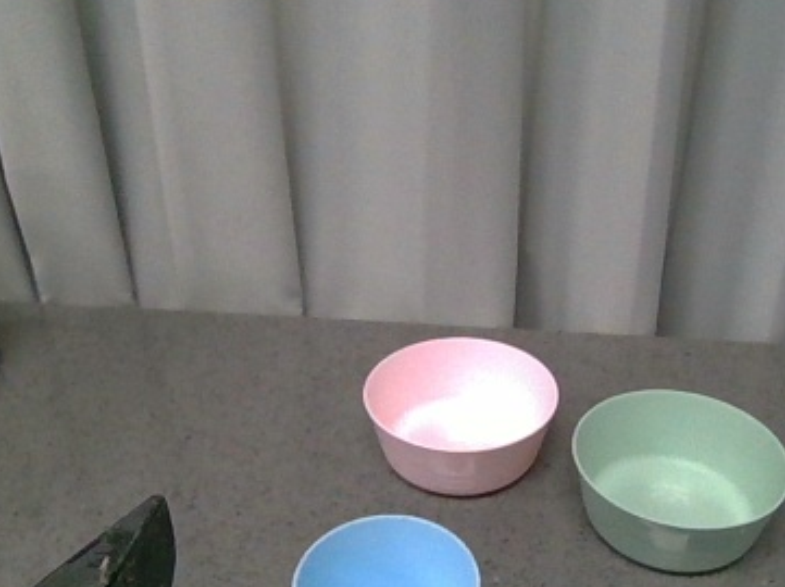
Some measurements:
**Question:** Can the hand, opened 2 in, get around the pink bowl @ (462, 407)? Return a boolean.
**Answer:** false

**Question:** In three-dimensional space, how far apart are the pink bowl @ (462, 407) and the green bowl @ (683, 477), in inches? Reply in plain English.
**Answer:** The distance separating the pink bowl @ (462, 407) and the green bowl @ (683, 477) is roughly 6.0 in.

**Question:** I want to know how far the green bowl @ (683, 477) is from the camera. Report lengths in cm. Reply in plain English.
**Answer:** From the viewpoint of this photo, the green bowl @ (683, 477) is 52.5 cm away.

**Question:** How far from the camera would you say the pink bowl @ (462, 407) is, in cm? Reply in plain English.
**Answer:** From where the picture was taken, the pink bowl @ (462, 407) is about 58.7 cm away.

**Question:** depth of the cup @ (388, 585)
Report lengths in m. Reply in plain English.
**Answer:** The estimated depth of the cup @ (388, 585) from the camera is 0.401 m.

